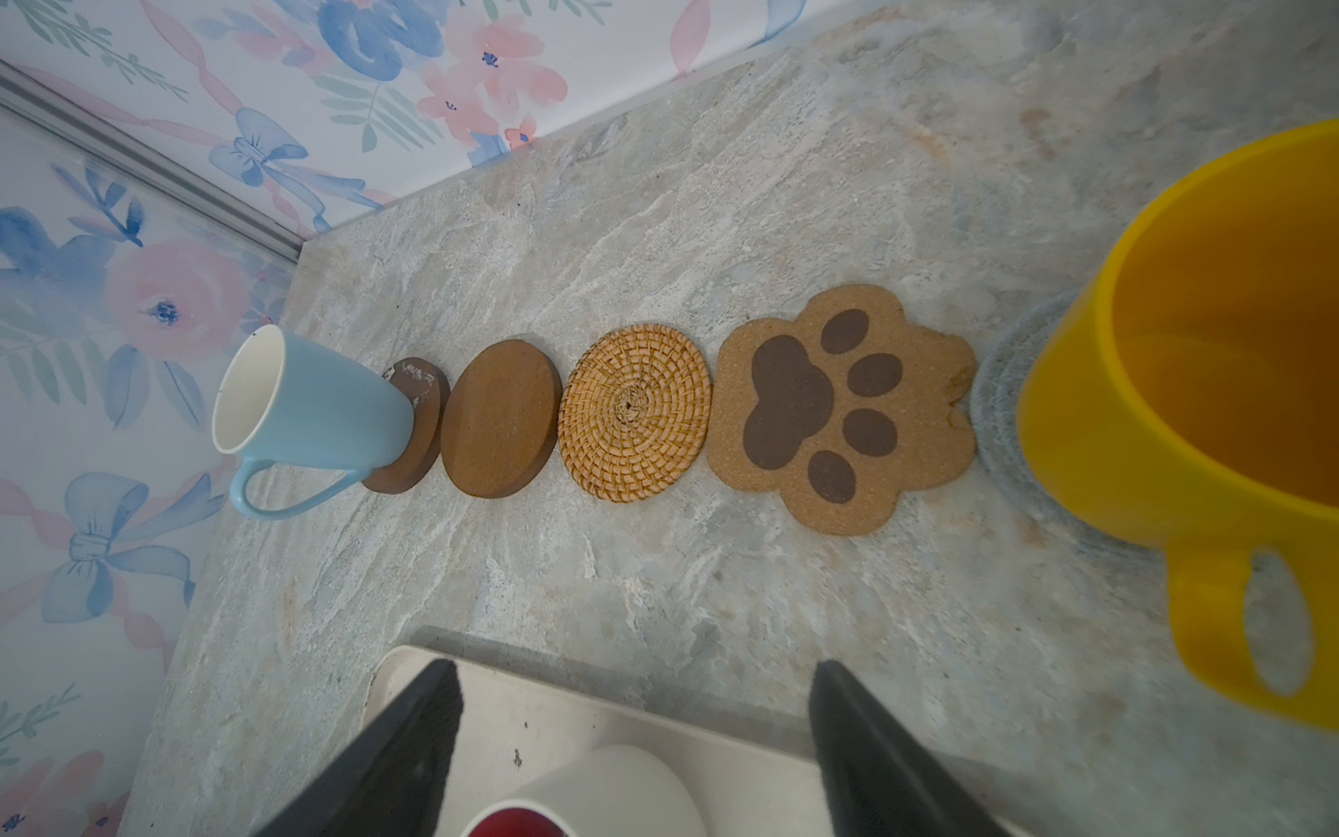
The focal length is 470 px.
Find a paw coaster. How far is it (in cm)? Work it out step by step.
Position in the image: (841, 410)
Edge pixels: (828, 534), (862, 285)
Size in the image = √((862 - 828)² + (534 - 285)²) = 251 px
Real size ≈ 11.8 cm
Distance from the camera = focal length · real size / size in the image = 470 · 11.8 / 251 = 22.1 cm
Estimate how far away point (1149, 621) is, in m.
0.165
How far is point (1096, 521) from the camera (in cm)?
15.6
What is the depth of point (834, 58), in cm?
29.0
